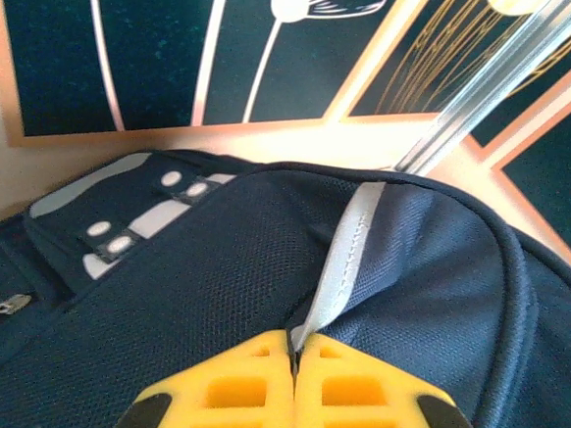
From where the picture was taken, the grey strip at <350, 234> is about 118 mm away.
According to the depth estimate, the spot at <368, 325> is 112 mm from the camera.
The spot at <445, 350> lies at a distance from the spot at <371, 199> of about 53 mm.
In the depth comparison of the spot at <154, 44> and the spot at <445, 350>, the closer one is the spot at <445, 350>.
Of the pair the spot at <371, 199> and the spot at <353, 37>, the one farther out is the spot at <353, 37>.
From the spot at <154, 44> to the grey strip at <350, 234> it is 242 mm.
